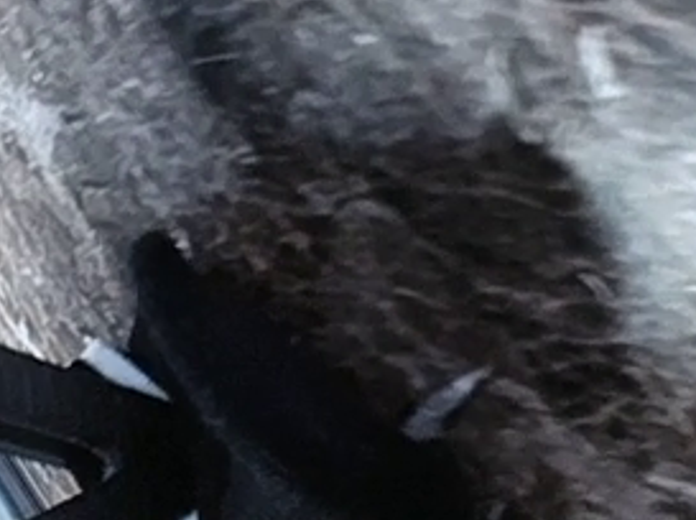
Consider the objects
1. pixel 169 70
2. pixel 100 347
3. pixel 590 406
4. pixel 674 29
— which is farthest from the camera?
pixel 100 347

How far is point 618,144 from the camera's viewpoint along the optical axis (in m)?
0.068

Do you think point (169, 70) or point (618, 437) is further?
point (169, 70)

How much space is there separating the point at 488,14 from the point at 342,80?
0.020 metres

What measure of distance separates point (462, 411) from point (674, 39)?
4.8 centimetres

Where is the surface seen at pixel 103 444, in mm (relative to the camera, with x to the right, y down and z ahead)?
(-37, 28, 127)

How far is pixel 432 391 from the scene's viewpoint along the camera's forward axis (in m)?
0.096

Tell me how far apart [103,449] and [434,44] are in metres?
0.083

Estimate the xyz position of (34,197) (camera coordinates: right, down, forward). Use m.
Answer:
(-0.060, -0.011, 0.160)

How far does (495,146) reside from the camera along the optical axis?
7.7 cm

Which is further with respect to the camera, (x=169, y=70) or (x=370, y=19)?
(x=169, y=70)

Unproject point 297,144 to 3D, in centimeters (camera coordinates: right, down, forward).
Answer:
(-0.6, -1.3, 9.7)

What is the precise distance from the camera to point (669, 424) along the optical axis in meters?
0.075

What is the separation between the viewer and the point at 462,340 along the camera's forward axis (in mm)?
89

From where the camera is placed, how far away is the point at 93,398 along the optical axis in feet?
0.420

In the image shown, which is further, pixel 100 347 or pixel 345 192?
pixel 100 347

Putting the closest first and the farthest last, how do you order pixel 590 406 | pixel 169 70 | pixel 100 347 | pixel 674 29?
1. pixel 674 29
2. pixel 590 406
3. pixel 169 70
4. pixel 100 347

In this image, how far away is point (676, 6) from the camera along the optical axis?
0.059 meters

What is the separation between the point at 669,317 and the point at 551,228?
13 millimetres

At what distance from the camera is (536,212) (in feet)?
0.251

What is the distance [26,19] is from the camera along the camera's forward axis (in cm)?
13.7

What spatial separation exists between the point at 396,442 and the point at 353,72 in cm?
4.3
